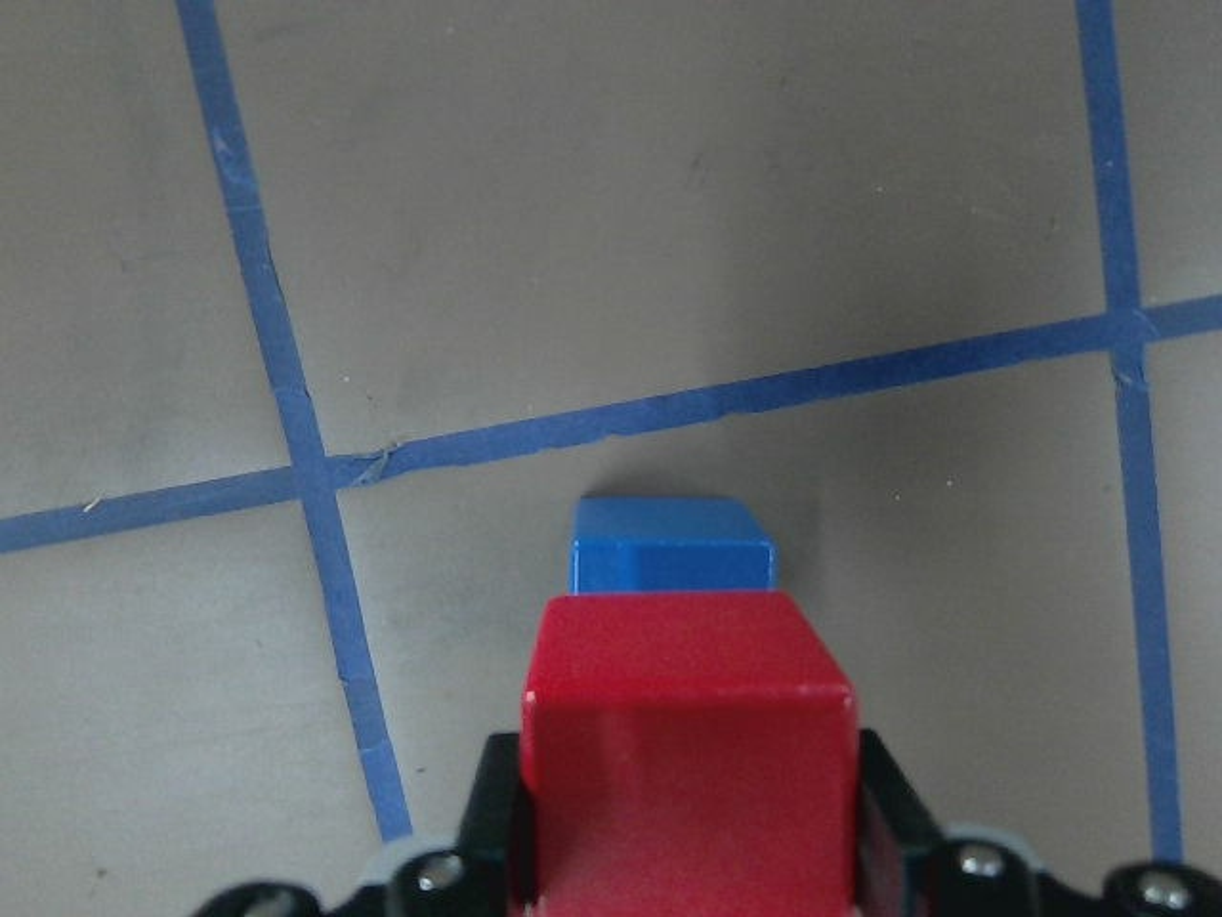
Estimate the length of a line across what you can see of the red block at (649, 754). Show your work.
True size: about 5.0 cm
Opposite edges: (522, 754), (856, 754)
Size in the image = 856 - 522 = 334 px
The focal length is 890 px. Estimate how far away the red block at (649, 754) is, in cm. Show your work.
Distance = focal length * true size / size in the image = 890 * 5.0 / 334 = 13.3 cm
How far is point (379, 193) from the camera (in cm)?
24.5
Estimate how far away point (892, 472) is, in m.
0.259
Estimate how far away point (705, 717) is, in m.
0.131
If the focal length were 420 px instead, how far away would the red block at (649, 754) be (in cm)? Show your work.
Distance = focal length * true size / size in the image = 420 * 5.0 / 334 = 6.3 cm
